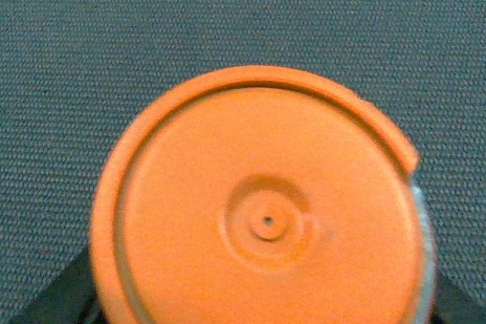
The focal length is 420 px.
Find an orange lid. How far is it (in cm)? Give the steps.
Pixel: (256, 231)
Edges: (93, 211), (416, 211)
Span in pixels = 416 - 93 = 323 px
Physical span ≈ 5.0 cm
Distance = focal length · physical span / span in pixels = 420 · 5.0 / 323 = 6.5 cm
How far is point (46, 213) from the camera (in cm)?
13.5
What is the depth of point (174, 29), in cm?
16.4
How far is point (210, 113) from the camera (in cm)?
6.7
